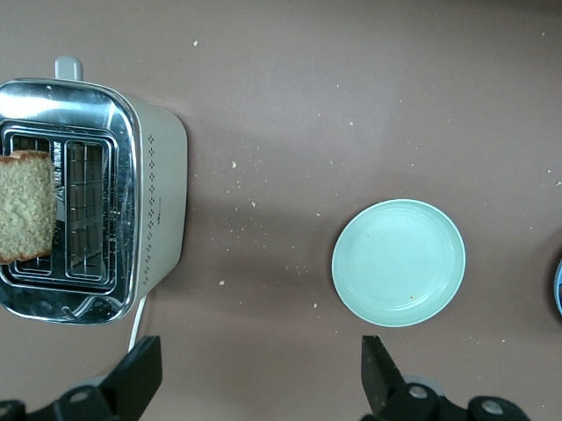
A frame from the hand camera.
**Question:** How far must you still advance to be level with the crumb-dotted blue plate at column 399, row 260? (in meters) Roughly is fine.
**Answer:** Close to 0.36 m.

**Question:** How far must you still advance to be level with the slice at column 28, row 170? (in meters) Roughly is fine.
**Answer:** Close to 0.17 m.

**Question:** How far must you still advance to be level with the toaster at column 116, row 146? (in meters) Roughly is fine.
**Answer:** Close to 0.17 m.

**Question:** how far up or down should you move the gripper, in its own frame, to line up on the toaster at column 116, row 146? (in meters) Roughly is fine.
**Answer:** The gripper's vertical error to the toaster at column 116, row 146, expressed in its own frame, is 0.11 m up.

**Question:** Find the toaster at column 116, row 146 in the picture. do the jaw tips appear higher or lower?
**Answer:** In the picture, the jaw tips appear lower than the toaster at column 116, row 146.

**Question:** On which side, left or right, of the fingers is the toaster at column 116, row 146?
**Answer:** Left, as far as I can tell.

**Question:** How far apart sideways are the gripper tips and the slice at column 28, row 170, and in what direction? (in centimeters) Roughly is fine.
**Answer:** Something like 23 cm to the left.

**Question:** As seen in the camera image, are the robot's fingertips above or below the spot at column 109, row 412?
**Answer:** The robot's fingertips appear above the spot at column 109, row 412 in the camera image.

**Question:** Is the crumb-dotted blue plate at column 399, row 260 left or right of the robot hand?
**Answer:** Confirmed: right.

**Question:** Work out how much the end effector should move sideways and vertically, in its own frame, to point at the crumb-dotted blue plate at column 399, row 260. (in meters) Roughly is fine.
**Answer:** It's 0.19 m to the right and 0.04 m down in the gripper's frame.

